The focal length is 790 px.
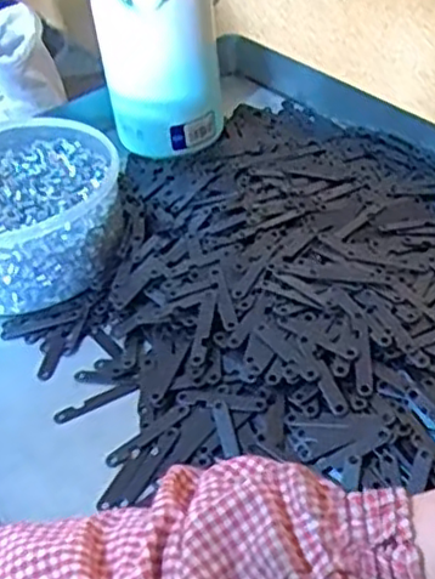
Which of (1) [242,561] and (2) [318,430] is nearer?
(1) [242,561]

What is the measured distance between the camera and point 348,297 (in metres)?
0.460

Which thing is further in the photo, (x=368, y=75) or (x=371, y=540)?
(x=368, y=75)

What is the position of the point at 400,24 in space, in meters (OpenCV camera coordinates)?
(0.361, -0.523, 1.540)

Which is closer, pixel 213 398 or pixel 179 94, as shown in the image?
pixel 213 398

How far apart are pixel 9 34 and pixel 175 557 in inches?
86.69

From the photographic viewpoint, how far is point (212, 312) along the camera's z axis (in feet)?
1.565

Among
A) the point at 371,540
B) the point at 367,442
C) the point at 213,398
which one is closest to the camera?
the point at 371,540

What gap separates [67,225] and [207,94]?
19.8 centimetres

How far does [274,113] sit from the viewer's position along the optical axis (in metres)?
0.690

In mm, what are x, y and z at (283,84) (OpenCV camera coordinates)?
(61, -187, 718)

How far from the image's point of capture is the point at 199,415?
0.437 meters

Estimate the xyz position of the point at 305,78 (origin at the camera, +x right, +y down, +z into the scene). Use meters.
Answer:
(0.078, -0.187, 0.695)

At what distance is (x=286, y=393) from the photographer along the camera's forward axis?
1.401ft

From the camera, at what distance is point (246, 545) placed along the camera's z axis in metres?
0.297

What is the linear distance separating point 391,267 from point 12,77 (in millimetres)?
1996

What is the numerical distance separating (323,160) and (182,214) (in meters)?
0.120

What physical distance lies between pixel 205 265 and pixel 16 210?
132 millimetres

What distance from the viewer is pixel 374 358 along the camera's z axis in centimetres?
43.0

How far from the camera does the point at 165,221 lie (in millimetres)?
565

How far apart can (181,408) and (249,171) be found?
232mm

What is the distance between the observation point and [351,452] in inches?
15.45

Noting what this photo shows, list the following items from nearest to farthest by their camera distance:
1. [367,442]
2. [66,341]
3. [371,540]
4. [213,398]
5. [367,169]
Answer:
[371,540], [367,442], [213,398], [66,341], [367,169]
